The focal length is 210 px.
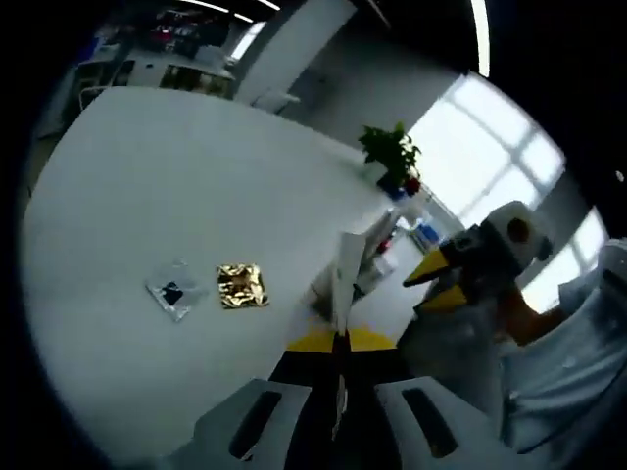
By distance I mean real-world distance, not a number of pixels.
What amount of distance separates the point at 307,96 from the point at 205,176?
301.7 centimetres

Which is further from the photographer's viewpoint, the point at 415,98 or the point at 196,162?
the point at 415,98

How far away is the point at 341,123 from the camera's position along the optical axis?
8.110 feet

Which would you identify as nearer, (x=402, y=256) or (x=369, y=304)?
(x=369, y=304)

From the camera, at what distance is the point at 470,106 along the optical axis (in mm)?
1685

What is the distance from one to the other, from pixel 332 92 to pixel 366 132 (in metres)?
2.028

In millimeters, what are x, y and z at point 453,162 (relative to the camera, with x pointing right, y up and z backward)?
(1384, 911, -1988)

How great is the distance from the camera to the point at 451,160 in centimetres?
199.3

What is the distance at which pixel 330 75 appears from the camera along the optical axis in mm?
2310

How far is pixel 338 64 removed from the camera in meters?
2.205

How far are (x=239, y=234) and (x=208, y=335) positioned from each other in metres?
0.168

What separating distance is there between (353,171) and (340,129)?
6.059ft

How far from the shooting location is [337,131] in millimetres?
2532

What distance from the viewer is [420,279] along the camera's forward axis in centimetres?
16.4

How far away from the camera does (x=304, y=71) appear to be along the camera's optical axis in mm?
2430

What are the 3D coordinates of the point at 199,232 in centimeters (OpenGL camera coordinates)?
(-19.2, 1.2, -25.3)

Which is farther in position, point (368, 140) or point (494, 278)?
point (368, 140)
